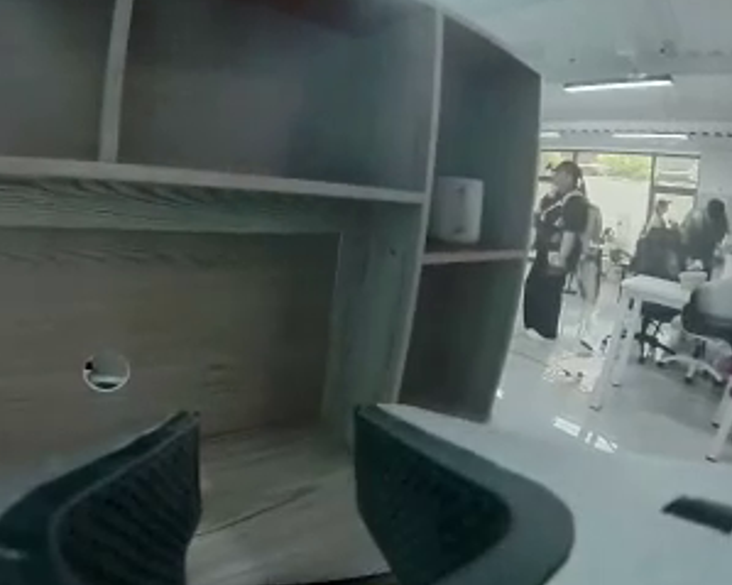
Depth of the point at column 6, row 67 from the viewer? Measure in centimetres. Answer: 18.8
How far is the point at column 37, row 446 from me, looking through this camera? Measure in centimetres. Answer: 30.8
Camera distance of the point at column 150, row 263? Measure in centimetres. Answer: 34.0
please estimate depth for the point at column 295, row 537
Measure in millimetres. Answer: 342
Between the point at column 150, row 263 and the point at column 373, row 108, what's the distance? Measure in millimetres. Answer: 320
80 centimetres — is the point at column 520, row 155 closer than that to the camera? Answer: yes
